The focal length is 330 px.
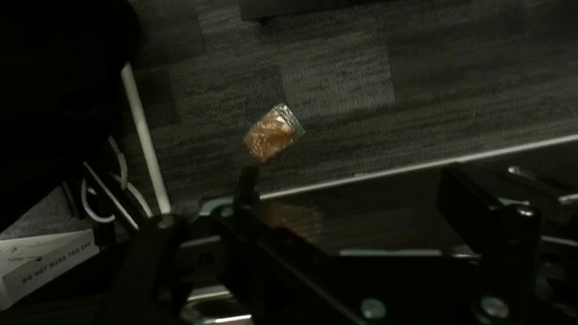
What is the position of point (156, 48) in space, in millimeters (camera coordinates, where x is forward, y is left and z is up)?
(981, 398, 344)

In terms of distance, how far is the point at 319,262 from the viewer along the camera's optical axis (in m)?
0.083

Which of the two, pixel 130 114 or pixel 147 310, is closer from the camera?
pixel 147 310

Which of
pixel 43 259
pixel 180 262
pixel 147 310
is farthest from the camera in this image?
pixel 43 259

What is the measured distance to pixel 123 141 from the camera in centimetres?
101.0

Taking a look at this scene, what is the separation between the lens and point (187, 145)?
39.75 inches

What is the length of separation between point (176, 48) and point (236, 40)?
18.1 centimetres

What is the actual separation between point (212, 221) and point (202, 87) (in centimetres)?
93.8

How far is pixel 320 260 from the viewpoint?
3.32 inches

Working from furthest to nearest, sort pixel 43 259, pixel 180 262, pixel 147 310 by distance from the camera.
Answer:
1. pixel 43 259
2. pixel 180 262
3. pixel 147 310

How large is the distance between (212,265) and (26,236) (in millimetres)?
1258

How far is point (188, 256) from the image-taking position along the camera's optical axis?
10.8 cm

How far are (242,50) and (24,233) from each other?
0.899 m

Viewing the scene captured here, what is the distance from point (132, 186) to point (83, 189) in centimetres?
13.1

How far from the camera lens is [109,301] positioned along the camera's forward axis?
0.251 ft

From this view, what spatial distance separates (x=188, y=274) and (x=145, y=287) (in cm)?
3.2

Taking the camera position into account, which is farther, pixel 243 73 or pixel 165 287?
pixel 243 73

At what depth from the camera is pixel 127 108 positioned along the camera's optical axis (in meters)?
0.994

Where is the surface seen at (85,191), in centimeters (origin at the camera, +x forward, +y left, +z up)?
(96.5, 59.9, -8.0)

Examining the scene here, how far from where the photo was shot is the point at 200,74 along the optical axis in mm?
979

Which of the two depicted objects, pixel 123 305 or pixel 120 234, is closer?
pixel 123 305

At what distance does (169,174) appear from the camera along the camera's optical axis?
3.362 ft

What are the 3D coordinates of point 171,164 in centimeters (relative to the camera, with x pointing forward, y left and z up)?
(102.0, 36.7, 0.0)
